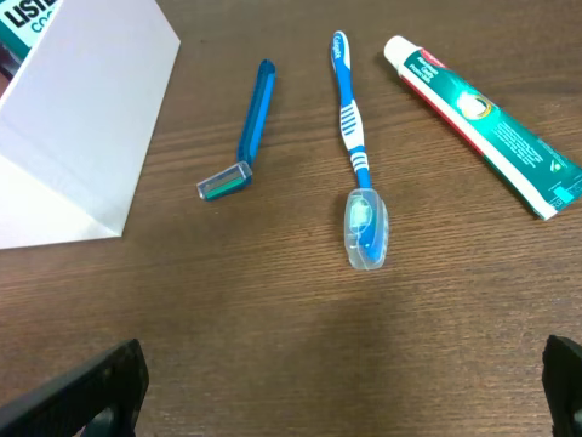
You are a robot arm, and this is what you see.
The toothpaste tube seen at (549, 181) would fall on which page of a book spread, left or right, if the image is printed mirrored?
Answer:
Left.
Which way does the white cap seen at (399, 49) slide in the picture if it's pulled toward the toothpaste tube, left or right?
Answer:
Right.
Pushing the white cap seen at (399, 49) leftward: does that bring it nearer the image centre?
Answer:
Yes.
